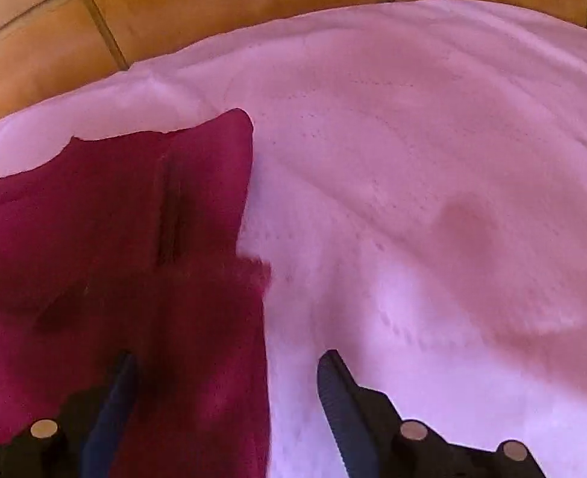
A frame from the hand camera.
Q: Is the spot at pixel column 188, row 119 further away from the camera than the spot at pixel column 382, row 194?
A: yes
Q: Check which of the spot at pixel column 309, row 284 and the spot at pixel column 35, row 125 is farther from the camera.
A: spot at pixel column 35, row 125
Q: Now find how far the spot at pixel column 309, row 284 is from the spot at pixel column 188, row 119. [inches]
A: 7.5
Q: The spot at pixel column 346, row 18 — depth? [inches]
A: 14.6
